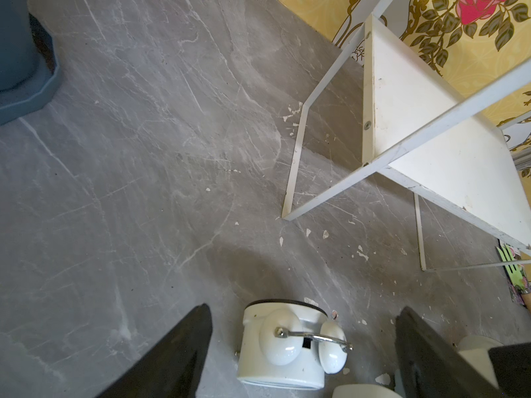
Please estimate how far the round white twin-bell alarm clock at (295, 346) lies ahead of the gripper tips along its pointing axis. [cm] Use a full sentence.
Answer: Looking down the gripper's axis, the fingertips are behind the round white twin-bell alarm clock at (295, 346) by 3.3 cm.
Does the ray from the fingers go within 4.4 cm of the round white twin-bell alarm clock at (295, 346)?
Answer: no
